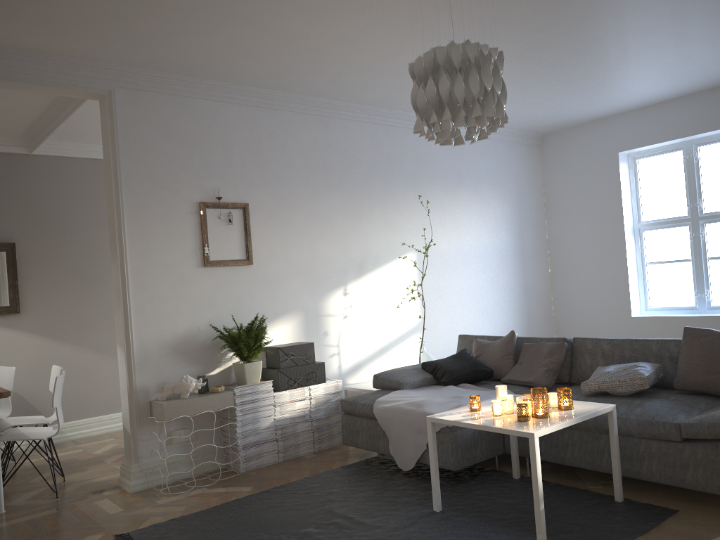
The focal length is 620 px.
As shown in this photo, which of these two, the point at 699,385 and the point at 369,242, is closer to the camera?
the point at 699,385

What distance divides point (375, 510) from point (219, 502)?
986 millimetres

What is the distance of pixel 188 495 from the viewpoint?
3.89 meters

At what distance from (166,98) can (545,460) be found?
11.4 feet

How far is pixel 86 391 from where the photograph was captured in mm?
5933

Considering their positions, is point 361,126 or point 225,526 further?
point 361,126

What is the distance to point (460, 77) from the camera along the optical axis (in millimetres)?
2141

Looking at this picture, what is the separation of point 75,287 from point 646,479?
5074 mm

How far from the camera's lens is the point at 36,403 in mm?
5663

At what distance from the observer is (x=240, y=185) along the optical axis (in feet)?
15.4

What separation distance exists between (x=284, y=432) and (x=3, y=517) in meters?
1.80

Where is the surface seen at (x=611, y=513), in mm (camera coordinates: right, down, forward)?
(1240, 1154, 3077)

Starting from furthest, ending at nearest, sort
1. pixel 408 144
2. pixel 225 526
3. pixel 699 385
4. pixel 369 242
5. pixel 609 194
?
1. pixel 609 194
2. pixel 408 144
3. pixel 369 242
4. pixel 699 385
5. pixel 225 526

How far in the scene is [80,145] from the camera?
5950 mm

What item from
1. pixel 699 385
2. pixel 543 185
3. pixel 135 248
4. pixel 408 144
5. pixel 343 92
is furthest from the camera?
pixel 543 185

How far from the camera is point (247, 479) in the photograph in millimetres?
4120

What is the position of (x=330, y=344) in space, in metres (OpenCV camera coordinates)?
(-0.24, 0.54, 5.15)

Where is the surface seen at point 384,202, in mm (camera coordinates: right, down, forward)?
(225, -695, 5625)

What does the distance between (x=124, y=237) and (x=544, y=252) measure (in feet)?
15.6

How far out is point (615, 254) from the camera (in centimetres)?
656

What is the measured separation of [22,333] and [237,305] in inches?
93.3

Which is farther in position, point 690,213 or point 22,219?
point 690,213

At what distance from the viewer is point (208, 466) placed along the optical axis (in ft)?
14.3
